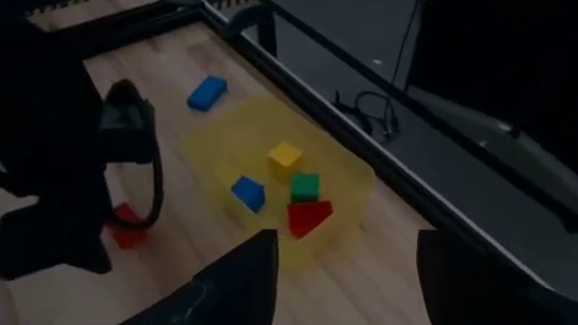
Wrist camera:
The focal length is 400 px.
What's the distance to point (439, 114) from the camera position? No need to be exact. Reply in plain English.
The camera is separated from point (439, 114) by 6 ft.
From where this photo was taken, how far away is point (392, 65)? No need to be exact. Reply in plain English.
Judging by eye, point (392, 65) is 7 ft from the camera.
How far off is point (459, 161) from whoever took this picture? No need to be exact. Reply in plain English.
The camera sees point (459, 161) at a depth of 5 ft.
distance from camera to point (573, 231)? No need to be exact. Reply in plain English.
In this image, the depth of point (573, 231) is roughly 5 ft.
